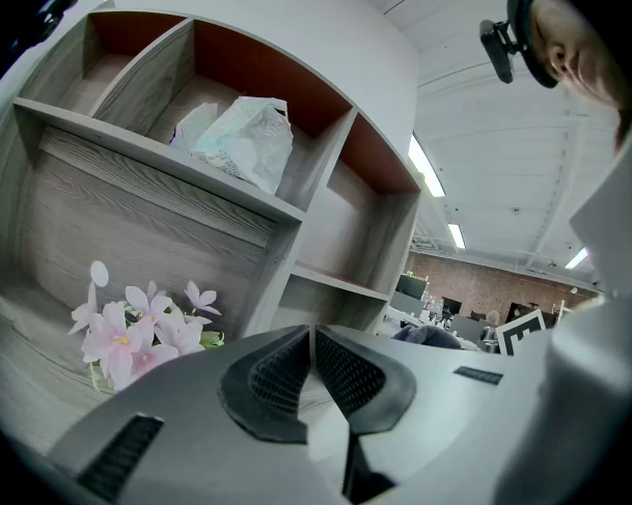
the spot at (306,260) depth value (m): 0.351
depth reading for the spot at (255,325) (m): 0.197
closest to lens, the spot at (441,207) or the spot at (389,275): spot at (389,275)
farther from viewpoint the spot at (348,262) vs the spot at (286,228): spot at (348,262)
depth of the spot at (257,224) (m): 0.269
